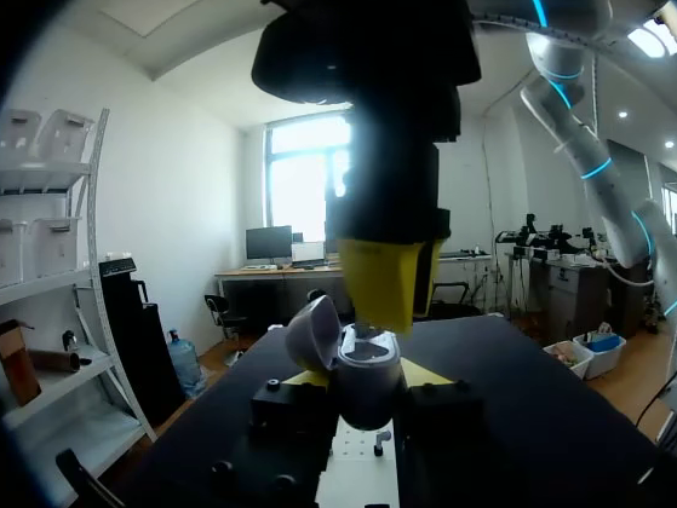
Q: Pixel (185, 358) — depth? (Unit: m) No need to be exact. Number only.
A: 1.4
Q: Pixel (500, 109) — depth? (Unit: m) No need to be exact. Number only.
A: 2.2
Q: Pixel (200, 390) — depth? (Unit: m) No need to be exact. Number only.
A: 1.4
